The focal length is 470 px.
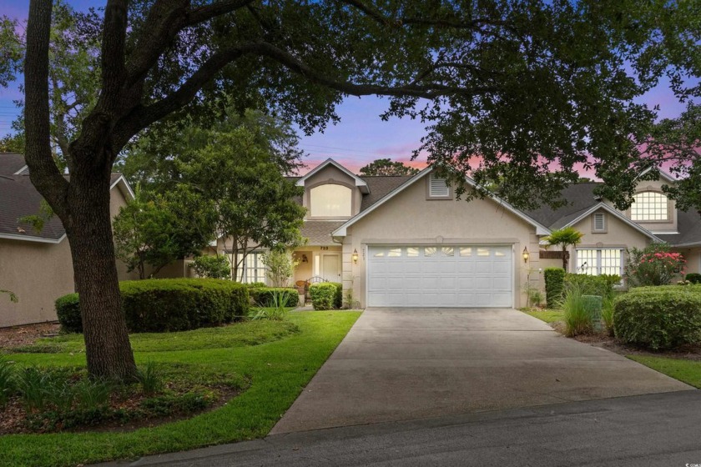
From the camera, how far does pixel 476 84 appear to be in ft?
28.1

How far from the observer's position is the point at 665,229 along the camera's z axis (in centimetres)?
2169

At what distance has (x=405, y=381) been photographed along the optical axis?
6945mm

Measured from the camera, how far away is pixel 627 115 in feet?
25.1

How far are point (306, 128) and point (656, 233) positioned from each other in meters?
19.0

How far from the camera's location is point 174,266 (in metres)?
21.3

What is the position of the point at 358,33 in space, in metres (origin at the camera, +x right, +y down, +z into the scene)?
(0.15, -3.73, 8.83)

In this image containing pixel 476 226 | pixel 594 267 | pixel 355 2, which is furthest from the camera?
pixel 594 267

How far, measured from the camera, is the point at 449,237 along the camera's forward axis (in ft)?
55.4

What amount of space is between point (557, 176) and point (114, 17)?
25.2 ft

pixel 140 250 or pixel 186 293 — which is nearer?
pixel 186 293

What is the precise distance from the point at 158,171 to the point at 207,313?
21.7 meters

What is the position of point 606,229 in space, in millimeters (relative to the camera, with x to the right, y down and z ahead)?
(10844, -159, 20078)

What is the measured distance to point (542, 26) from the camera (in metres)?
7.16

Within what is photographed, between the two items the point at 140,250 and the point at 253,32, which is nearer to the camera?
the point at 253,32

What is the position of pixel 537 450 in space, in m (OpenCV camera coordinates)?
(1.69, 1.97, 4.30)

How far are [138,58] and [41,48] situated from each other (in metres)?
1.28

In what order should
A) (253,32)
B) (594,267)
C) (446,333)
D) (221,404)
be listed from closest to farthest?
(221,404) → (253,32) → (446,333) → (594,267)

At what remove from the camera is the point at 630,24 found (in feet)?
23.4

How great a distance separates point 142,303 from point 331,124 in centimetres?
666

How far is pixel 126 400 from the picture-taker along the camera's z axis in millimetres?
5586

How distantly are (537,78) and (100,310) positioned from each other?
719 cm
